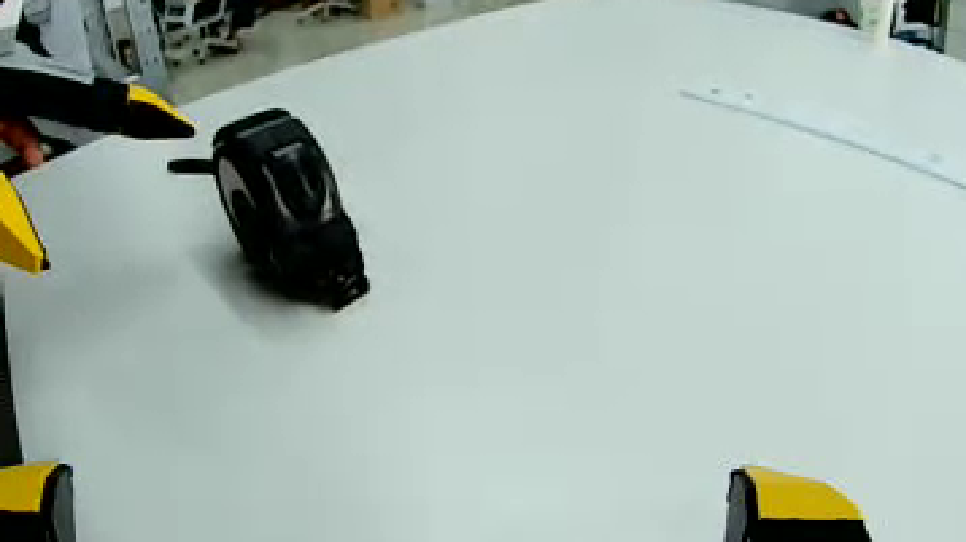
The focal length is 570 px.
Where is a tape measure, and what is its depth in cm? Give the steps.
Position in the image: (290, 206)
Endpoints: (223, 127), (357, 296)
Apparent size = sqrt((357 - 223)^2 + (296 - 127)^2) = 216 px
Physical size ≈ 11.1 cm
Distance = focal length * physical size / apparent size = 570 * 11.1 / 216 = 29.3 cm
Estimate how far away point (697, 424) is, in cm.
18.4
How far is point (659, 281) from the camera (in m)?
0.262
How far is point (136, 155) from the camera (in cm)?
52.2
